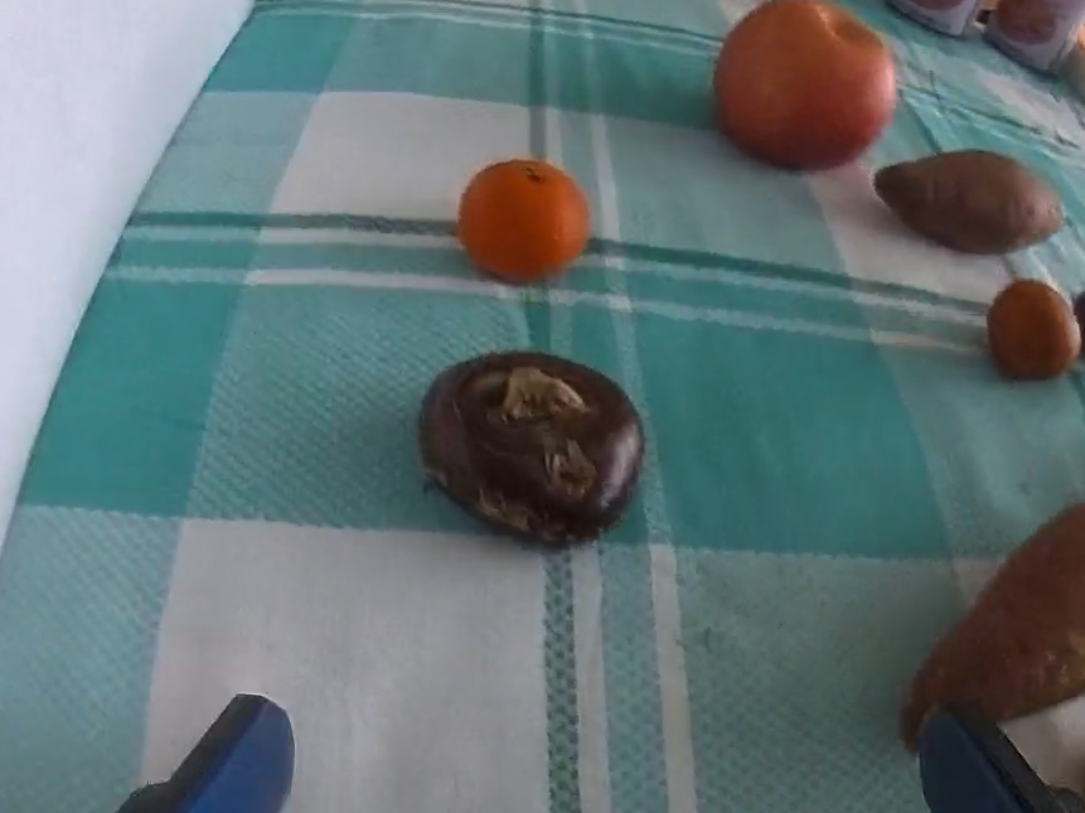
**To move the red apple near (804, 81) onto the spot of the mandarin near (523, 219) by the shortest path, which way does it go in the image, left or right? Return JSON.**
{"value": "left"}

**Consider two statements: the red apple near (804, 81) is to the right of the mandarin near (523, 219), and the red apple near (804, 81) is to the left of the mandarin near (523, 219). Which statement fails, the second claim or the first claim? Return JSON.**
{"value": "the second claim"}

